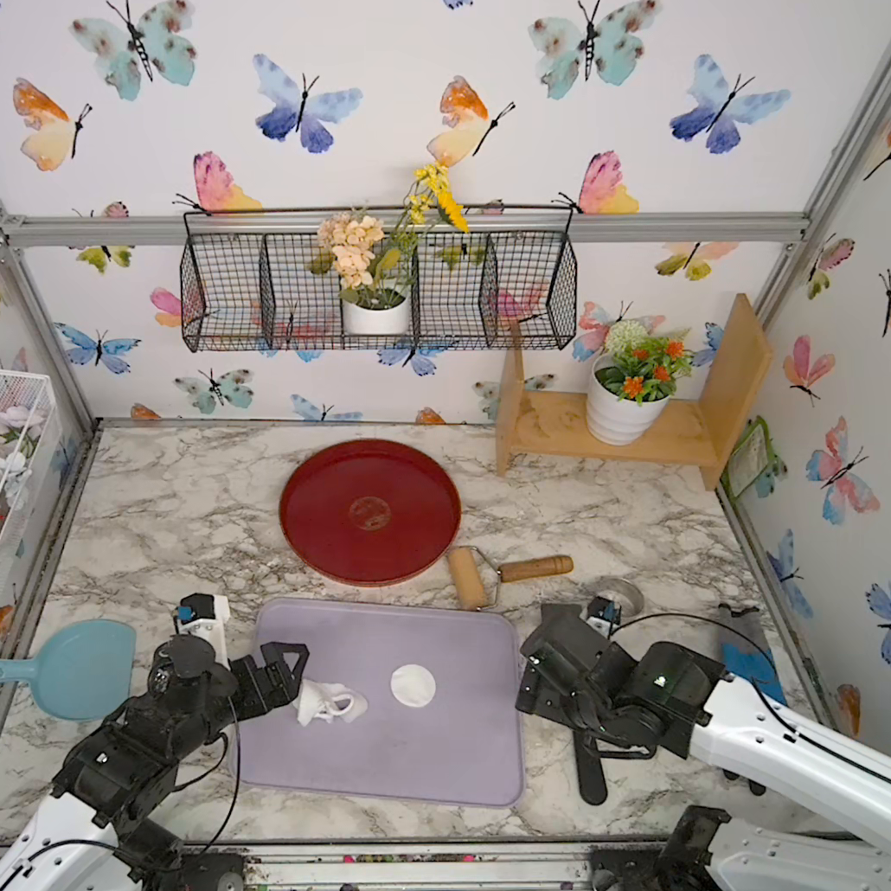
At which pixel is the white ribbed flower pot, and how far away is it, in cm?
(612, 420), 105.9 cm
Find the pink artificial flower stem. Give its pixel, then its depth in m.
(14, 471), 0.717 m
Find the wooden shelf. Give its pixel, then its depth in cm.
(554, 426), 113.0 cm
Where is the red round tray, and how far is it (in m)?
(367, 511), 1.105 m
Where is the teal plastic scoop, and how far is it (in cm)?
(77, 670), 92.1 cm
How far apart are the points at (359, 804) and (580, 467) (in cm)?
68.5
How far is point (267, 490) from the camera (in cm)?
113.1
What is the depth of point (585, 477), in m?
1.158
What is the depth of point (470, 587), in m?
0.990
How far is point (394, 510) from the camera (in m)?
1.102
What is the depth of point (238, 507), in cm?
111.2
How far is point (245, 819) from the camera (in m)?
0.804
